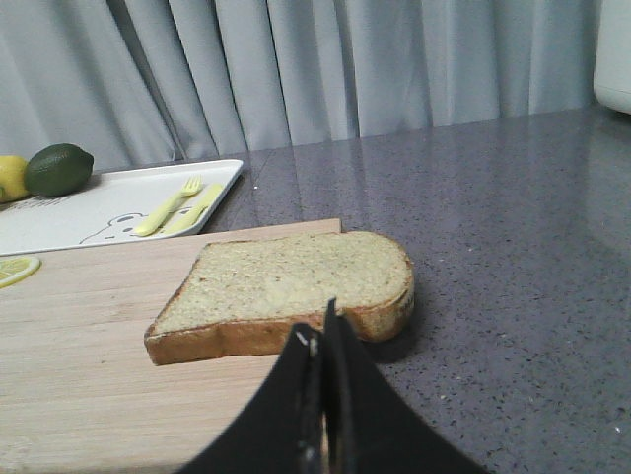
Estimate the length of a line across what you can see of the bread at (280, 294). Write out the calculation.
Physical size ≈ 14.1 cm
Edge pixels: (164, 306), (413, 281)
Size in the image = sqrt((413 - 164)^2 + (306 - 281)^2) = 250 px
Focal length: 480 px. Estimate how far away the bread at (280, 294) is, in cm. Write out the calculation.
Distance = focal length * physical size / size in the image = 480 * 14.1 / 250 = 27.1 cm
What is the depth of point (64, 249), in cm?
43.9
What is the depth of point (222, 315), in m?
0.260
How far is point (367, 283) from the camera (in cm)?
26.9
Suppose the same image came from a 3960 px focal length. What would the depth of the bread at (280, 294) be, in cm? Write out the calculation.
Distance = focal length * physical size / size in the image = 3960 * 14.1 / 250 = 223.3 cm
